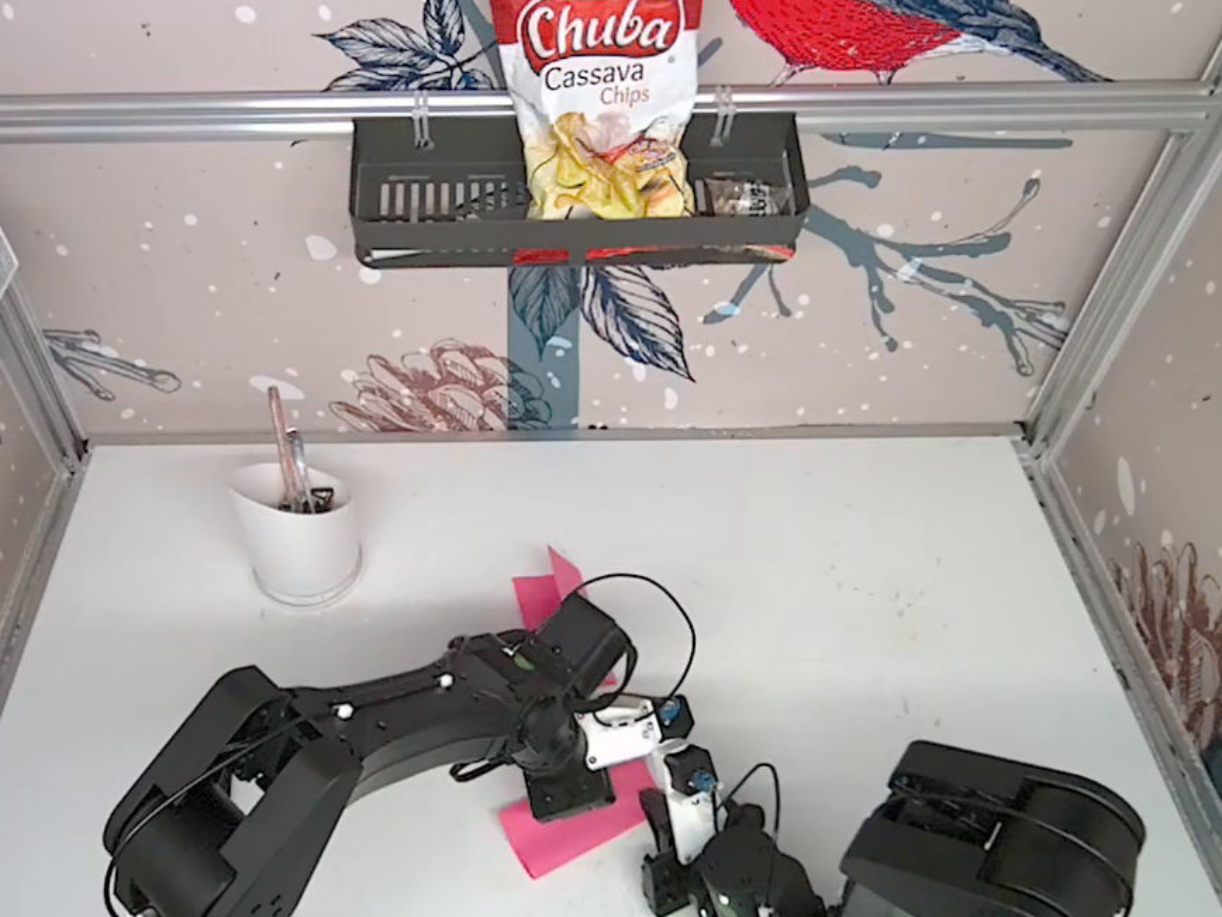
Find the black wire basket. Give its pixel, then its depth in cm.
(418, 183), 96.4 cm
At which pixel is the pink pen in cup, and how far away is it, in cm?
(289, 455), 105.8 cm
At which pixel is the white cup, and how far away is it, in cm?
(307, 554), 103.7 cm
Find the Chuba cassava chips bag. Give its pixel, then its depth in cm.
(599, 30), 81.2 cm
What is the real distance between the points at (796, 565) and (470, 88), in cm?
58.9
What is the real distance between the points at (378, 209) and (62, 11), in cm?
31.8
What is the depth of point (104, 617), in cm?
107.1
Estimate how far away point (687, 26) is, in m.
0.826
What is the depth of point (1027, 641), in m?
1.060
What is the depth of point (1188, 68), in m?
0.951
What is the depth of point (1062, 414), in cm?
123.2
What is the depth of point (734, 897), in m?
0.710
